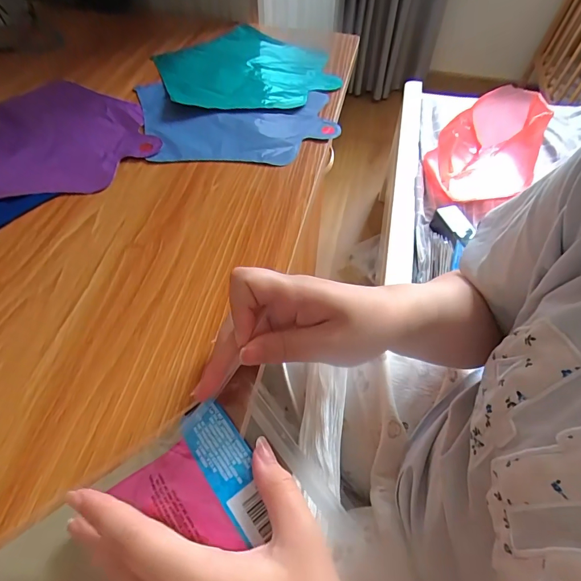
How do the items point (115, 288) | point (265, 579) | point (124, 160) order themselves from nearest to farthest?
point (265, 579) → point (115, 288) → point (124, 160)

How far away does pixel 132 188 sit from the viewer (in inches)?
15.22

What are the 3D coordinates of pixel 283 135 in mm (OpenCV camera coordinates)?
(-8, -181, 436)

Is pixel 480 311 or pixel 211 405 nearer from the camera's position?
pixel 211 405

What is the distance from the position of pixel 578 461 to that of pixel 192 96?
20.54 inches

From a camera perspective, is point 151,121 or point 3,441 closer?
point 3,441

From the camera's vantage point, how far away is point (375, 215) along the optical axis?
5.026 ft

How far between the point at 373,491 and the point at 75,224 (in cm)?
42.1

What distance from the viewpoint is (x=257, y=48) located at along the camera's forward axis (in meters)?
0.557

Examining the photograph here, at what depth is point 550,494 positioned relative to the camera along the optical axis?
0.737 ft

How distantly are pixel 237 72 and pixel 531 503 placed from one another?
22.15 inches

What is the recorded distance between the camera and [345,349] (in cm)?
23.5

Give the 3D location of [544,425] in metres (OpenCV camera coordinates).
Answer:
(0.160, 0.085, 0.235)

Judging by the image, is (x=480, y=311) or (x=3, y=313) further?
(x=480, y=311)

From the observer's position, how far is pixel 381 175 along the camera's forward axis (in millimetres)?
1542

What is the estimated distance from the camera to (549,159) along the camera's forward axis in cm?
99.4

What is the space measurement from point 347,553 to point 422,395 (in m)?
0.191

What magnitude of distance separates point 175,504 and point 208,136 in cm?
37.1

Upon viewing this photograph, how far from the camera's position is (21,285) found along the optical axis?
0.315 metres

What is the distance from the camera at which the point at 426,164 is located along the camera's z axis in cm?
94.1

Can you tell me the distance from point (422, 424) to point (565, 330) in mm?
246

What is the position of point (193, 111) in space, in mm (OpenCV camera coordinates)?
(-118, -217, 452)

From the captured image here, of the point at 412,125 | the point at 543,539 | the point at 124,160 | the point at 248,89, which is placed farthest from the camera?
the point at 412,125
